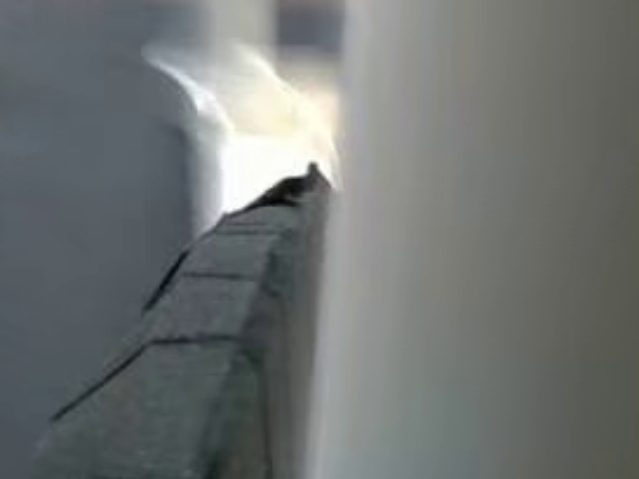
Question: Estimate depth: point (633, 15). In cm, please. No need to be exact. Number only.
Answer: 5

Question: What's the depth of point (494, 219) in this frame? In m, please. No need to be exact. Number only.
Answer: 0.06

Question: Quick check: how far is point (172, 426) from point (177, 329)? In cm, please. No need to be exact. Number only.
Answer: 1

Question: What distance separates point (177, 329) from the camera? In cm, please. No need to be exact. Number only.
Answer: 7

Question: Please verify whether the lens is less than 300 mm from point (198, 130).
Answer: no

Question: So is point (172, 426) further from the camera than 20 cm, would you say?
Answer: no

